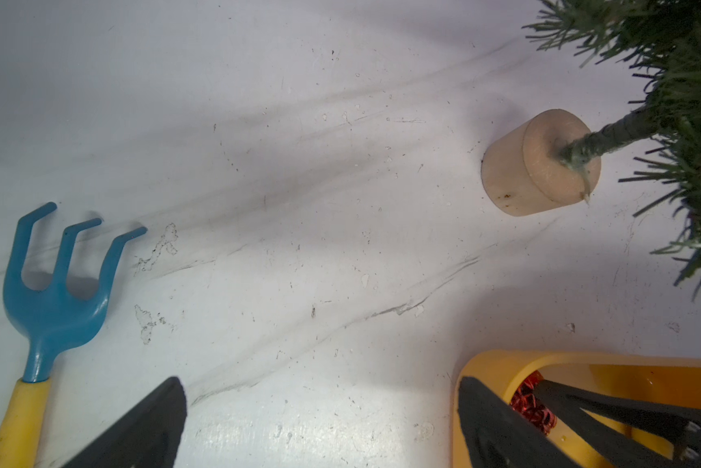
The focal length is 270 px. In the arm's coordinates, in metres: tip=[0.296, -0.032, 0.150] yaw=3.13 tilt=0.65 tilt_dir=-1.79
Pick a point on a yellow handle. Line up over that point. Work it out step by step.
Yellow handle: pixel (18, 432)
Where the gripper would land: (301, 331)
Offset right in the picture ≈ -0.186 m
Offset up in the picture ≈ -0.053 m
Picture right, in the arm's axes = (cos(yaw), sin(yaw)) = (cos(3.13), sin(3.13)) = (-1.000, 0.012)
Picture up, in the arm's axes = (-sin(yaw), cos(yaw)) = (-0.012, -1.000)
Move = offset right * picture right + offset up * picture up = -0.186 * (-1.000, 0.012) + (-0.053) * (-0.012, -1.000) = (0.187, 0.051) m
Goal = tip + move = (0.296, -0.032) + (0.187, 0.051) = (0.483, 0.019) m
Length of the move = sqrt(0.187^2 + 0.051^2) = 0.194 m
Already lined up (within 0.02 m)? 0.194 >= 0.02, so no
